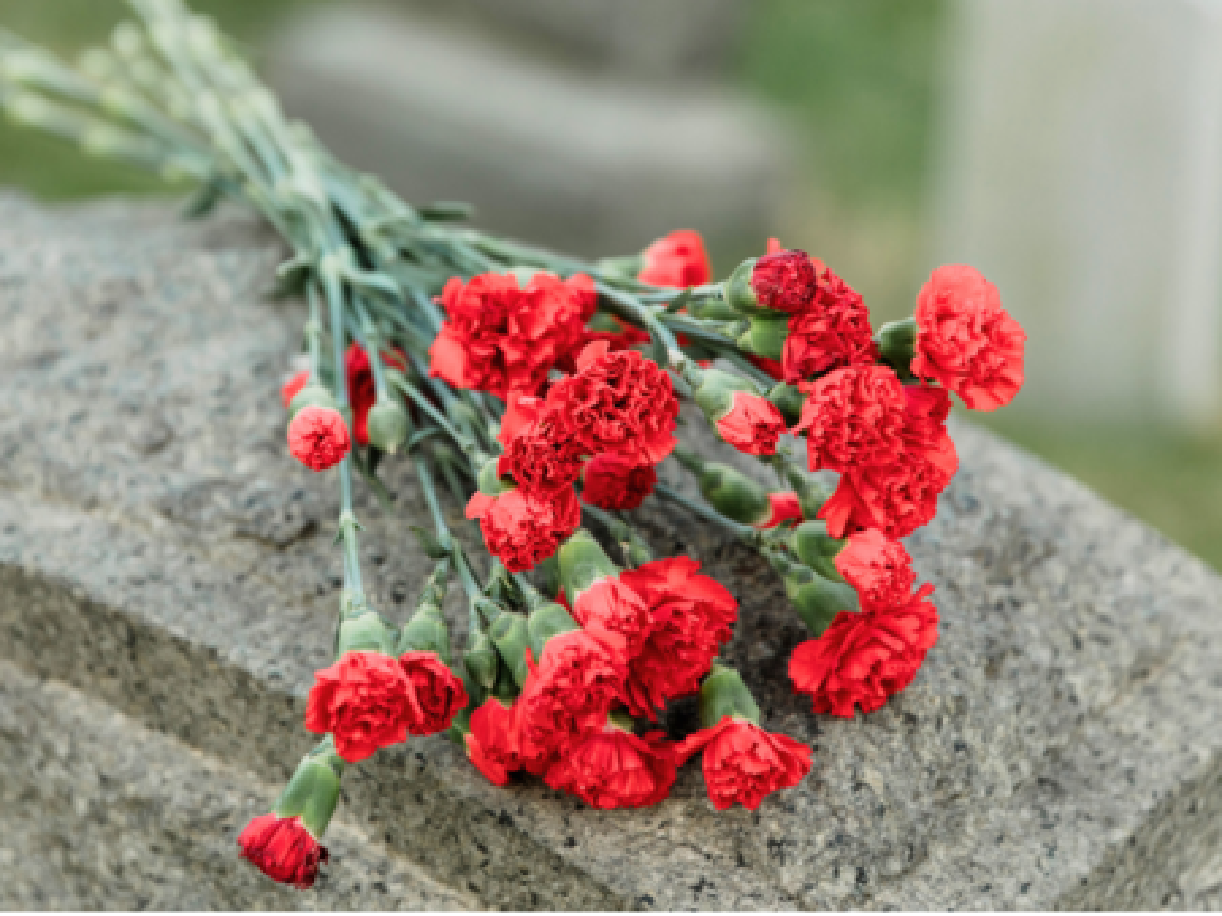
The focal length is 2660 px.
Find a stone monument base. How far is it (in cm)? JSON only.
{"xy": [529, 131], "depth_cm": 302.7}
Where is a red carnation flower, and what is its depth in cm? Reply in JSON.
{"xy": [676, 632], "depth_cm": 101.9}
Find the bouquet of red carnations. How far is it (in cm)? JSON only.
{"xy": [554, 443], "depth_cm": 100.0}
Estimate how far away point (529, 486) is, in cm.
100.9
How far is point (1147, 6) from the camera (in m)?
2.57
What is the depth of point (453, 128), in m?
3.08
